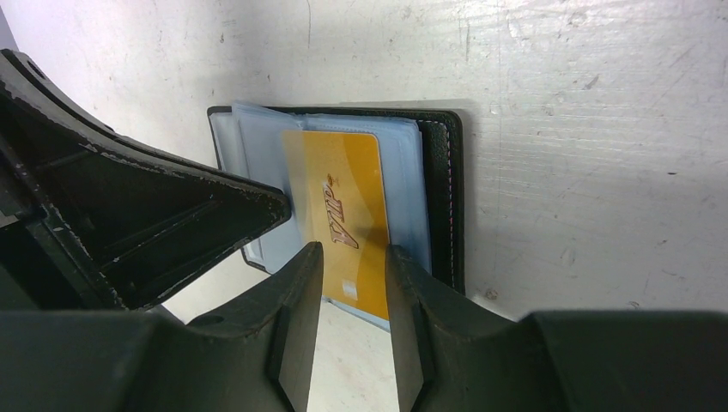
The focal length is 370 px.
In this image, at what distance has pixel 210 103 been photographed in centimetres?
21.6

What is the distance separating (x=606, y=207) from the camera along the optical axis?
102 millimetres

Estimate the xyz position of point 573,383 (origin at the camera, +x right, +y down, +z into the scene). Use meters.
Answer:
(0.017, 0.014, 0.030)

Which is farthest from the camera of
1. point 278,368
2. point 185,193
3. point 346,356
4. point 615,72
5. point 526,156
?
point 346,356

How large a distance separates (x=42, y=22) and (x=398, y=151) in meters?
0.444

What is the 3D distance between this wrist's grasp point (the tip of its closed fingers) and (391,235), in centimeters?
1.6

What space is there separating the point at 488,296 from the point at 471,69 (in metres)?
0.081

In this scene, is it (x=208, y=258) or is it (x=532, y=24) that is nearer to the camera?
(x=532, y=24)

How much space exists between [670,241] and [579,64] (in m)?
0.051

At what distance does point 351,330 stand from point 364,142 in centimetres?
11.5

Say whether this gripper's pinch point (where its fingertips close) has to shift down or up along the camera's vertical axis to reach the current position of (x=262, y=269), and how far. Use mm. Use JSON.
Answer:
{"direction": "down", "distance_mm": 22}

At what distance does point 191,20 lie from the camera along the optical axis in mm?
200

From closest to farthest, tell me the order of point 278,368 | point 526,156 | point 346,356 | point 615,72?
point 278,368 → point 615,72 → point 526,156 → point 346,356

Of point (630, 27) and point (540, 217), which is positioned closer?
point (630, 27)

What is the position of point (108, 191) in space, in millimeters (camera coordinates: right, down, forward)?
(-93, -5, 136)

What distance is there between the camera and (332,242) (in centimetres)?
17.0

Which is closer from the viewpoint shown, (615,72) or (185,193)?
(615,72)

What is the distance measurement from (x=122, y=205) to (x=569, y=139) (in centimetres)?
15.4

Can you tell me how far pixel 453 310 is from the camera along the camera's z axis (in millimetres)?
80

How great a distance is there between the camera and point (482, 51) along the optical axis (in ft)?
0.357

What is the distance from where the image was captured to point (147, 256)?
148 millimetres

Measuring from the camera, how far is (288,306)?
0.083 metres

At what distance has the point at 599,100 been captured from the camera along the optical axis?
94 millimetres

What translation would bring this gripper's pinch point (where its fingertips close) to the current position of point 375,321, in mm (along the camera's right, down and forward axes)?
(10, 38, 30)

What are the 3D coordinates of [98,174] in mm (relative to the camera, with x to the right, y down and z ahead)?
(-94, -11, 133)

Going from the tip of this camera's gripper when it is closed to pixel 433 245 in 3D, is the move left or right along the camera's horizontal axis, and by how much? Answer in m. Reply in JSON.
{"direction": "right", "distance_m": 0.030}

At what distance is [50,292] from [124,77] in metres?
0.220
